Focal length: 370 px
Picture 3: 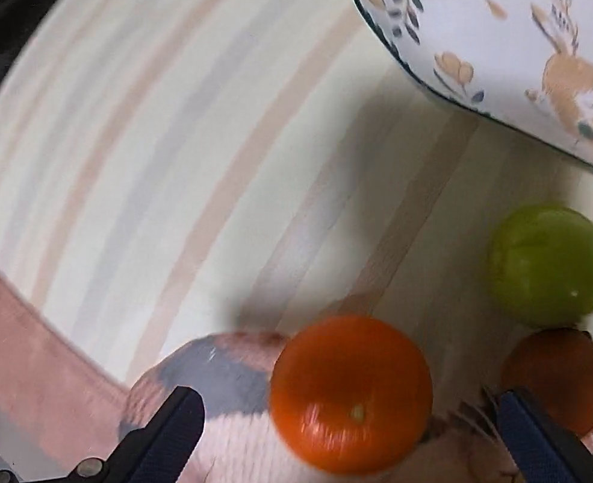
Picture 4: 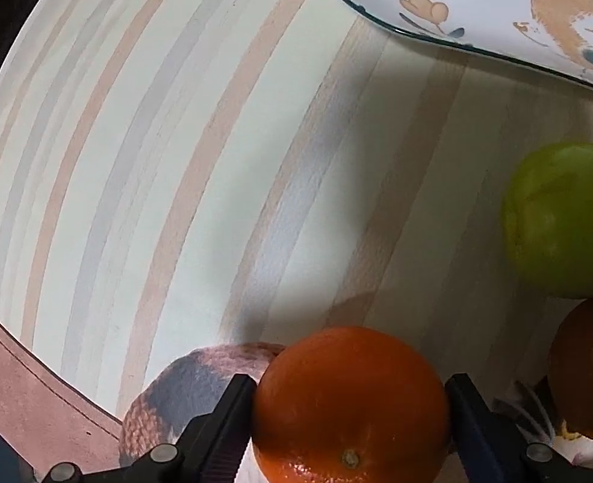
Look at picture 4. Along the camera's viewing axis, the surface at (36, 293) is 165 mm out.
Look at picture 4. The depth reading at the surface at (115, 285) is 154 mm.
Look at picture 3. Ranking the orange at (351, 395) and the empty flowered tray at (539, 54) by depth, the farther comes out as the empty flowered tray.
